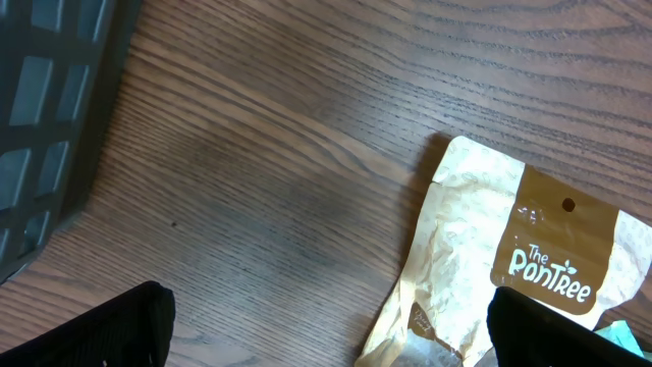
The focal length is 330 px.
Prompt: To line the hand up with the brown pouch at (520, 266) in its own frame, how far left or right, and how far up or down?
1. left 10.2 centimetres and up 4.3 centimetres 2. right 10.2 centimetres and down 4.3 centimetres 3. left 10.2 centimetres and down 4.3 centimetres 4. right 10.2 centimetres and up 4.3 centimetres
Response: 2

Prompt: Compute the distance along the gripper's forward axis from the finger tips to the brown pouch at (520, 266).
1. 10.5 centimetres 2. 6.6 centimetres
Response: 2

